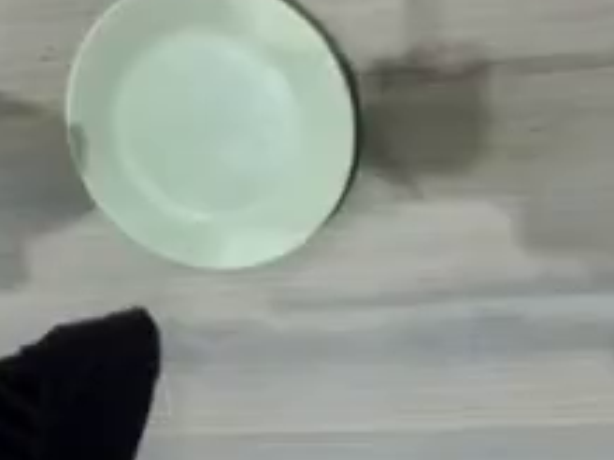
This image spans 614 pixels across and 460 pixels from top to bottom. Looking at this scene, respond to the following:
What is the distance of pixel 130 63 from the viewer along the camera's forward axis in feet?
1.324

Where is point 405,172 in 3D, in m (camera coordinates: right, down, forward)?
(0.038, -0.022, 0.398)

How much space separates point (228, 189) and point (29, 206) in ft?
0.290

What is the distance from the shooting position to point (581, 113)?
0.376m

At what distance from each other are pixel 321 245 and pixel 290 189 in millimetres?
27

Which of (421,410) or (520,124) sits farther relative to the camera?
(421,410)

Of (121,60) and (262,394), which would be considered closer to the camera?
(121,60)

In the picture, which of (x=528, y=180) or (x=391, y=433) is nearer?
(x=528, y=180)

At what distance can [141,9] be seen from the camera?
39.7 centimetres

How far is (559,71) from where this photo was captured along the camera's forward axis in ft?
1.228

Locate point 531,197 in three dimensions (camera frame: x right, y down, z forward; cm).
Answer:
(8.6, -1.2, 39.0)

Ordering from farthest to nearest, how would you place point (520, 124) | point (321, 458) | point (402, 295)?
point (321, 458) → point (402, 295) → point (520, 124)

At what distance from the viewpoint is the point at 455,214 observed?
1.306 feet

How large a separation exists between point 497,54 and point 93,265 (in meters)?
0.188

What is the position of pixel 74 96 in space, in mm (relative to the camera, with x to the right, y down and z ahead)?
(-91, -52, 414)

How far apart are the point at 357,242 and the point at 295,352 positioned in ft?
0.183

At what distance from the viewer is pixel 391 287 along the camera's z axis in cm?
41.2

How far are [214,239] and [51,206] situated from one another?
72 millimetres

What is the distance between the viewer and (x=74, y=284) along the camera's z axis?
44.2cm

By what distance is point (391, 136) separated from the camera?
39.5 centimetres

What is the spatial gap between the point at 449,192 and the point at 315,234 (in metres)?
0.057

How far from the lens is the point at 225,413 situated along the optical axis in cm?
44.5

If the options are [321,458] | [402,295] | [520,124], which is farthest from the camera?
[321,458]
